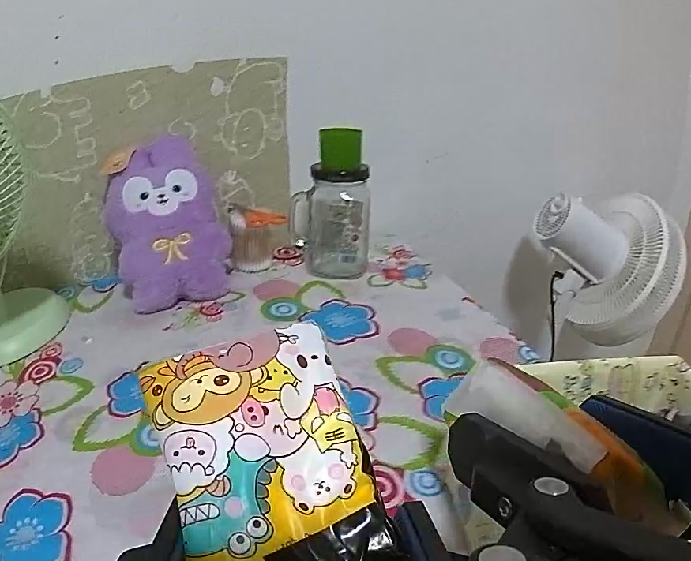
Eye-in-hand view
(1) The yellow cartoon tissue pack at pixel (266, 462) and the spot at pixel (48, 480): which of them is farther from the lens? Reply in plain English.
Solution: Between the yellow cartoon tissue pack at pixel (266, 462) and the spot at pixel (48, 480), the one lying at greater depth is the spot at pixel (48, 480).
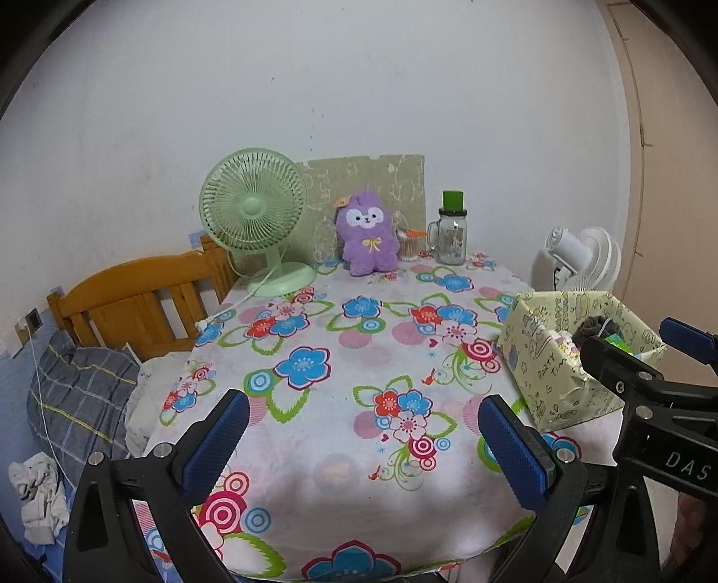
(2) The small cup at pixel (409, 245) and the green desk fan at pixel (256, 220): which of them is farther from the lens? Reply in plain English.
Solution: Between the small cup at pixel (409, 245) and the green desk fan at pixel (256, 220), the one lying at greater depth is the small cup.
